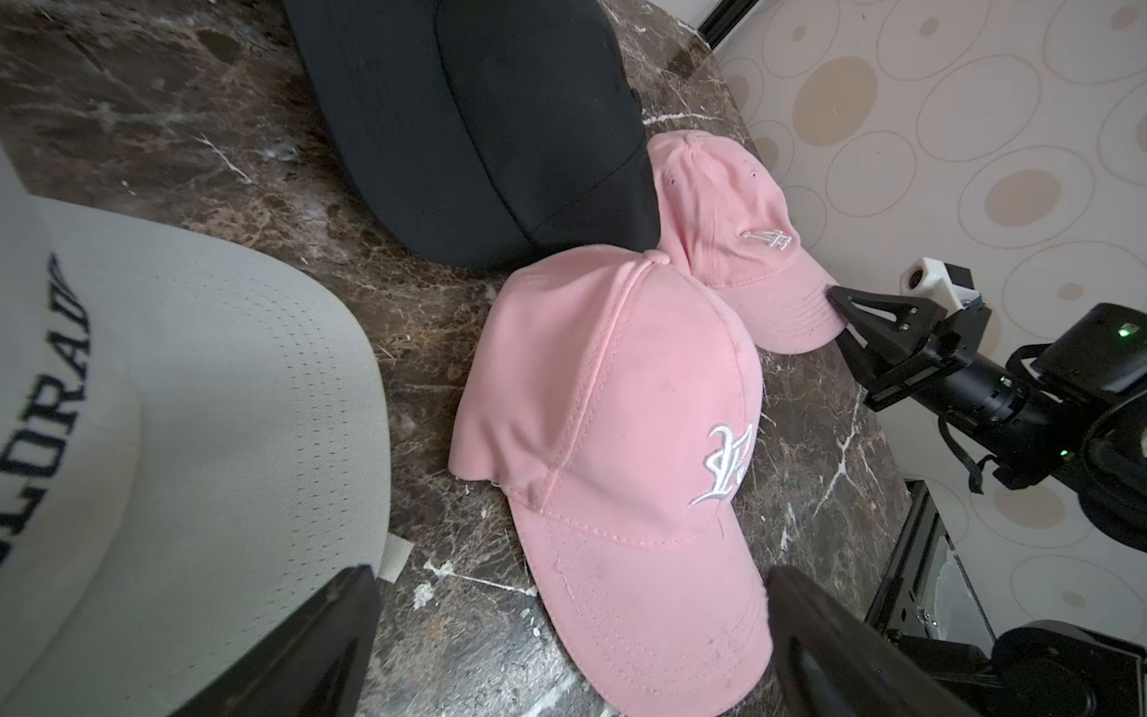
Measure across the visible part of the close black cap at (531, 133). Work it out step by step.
Physical size ≈ 16.6 cm
Opposite edges: (331, 133), (643, 133)
Apparent size = 643 - 331 = 312 px
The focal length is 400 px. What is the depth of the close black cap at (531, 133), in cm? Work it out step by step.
Depth = focal length × physical size / apparent size = 400 × 16.6 / 312 = 21.3 cm
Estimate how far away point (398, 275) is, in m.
0.212
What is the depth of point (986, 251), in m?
0.496
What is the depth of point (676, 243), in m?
0.364
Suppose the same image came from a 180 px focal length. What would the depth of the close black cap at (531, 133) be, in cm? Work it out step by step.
Depth = focal length × physical size / apparent size = 180 × 16.6 / 312 = 9.6 cm
